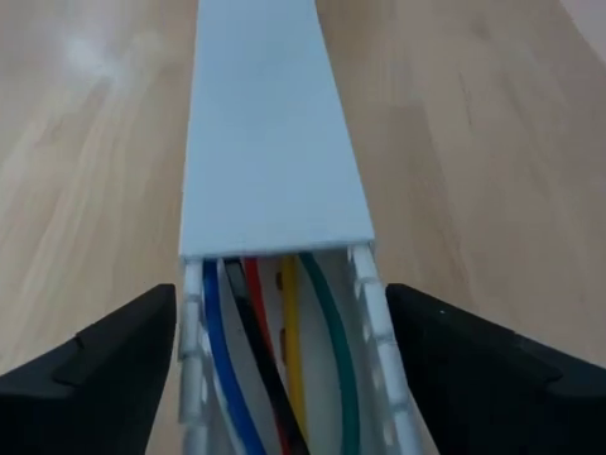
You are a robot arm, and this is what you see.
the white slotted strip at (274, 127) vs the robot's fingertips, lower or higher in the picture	higher
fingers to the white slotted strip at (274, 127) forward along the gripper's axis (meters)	0.034
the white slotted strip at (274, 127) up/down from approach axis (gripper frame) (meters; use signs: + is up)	0.042
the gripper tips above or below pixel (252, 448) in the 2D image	above
